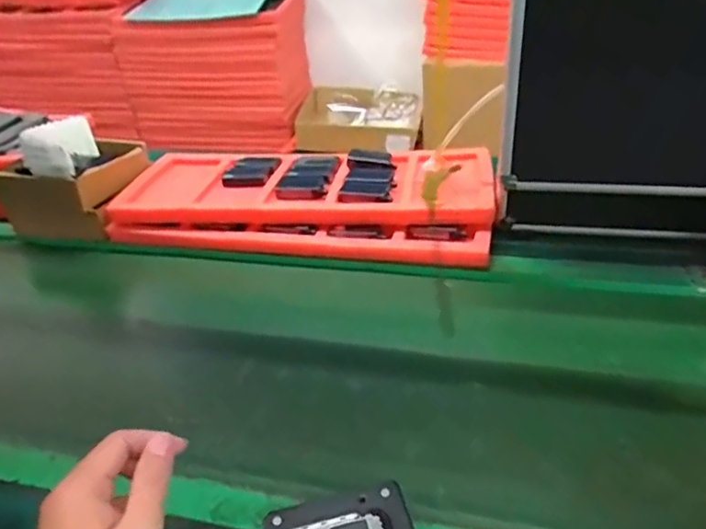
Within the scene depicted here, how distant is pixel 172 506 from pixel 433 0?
5.462ft

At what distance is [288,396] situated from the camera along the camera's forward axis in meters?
0.583

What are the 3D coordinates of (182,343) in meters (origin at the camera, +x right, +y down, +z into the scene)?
(-0.201, 0.093, 0.673)

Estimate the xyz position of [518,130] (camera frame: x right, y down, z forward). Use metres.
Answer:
(0.195, -0.158, 0.678)

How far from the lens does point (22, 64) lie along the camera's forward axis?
2.034 m

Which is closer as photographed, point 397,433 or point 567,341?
point 397,433

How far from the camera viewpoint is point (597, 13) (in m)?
0.603

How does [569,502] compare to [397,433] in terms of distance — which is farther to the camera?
[397,433]

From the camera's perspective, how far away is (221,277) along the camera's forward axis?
786 mm

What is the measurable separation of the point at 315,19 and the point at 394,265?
7.340ft

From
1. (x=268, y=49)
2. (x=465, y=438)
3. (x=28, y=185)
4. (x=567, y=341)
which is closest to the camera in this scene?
(x=465, y=438)

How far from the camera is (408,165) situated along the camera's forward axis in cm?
89.1

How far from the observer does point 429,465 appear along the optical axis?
0.501 meters

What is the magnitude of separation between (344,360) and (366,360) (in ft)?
0.078

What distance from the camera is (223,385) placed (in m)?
0.619

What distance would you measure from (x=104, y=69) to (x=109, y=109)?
5.64 inches

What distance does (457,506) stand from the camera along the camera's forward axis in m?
0.465

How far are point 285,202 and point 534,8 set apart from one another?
406 mm

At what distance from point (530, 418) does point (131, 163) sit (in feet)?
2.375

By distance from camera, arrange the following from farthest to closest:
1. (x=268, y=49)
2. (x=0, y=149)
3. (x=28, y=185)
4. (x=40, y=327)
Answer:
(x=268, y=49) > (x=0, y=149) > (x=28, y=185) > (x=40, y=327)

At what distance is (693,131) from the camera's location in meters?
0.642

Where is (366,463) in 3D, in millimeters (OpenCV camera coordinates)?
(12, 175, 505)

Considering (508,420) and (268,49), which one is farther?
(268,49)
